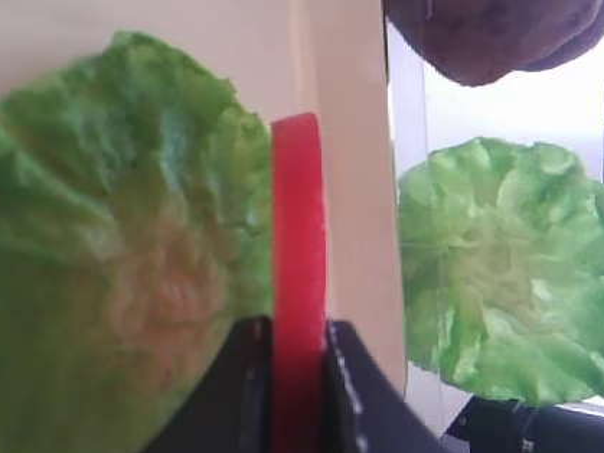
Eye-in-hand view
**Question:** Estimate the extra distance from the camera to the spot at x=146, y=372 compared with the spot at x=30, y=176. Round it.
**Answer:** 0.03 m

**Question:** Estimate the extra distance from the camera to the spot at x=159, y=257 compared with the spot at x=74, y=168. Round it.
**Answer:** 0.02 m

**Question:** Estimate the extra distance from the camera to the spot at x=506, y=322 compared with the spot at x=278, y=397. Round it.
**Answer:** 0.20 m

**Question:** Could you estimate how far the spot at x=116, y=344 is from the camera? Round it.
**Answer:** 0.16 m

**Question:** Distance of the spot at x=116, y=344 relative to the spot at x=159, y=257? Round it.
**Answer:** 0.02 m

